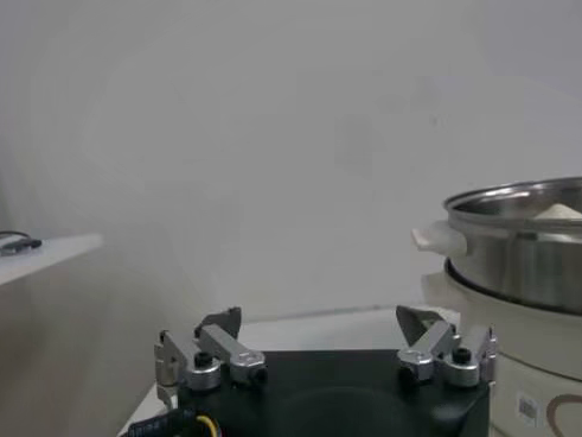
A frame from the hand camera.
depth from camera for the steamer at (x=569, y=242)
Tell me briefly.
0.270m or so.
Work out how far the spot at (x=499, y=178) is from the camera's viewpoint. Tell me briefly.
Approximately 0.669m.
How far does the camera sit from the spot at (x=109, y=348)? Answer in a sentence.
It's about 0.761m away.
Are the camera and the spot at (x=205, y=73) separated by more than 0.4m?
yes
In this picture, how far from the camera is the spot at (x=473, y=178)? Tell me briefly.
Approximately 0.672m.
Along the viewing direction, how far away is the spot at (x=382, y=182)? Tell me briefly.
Somewhere near 0.682m.
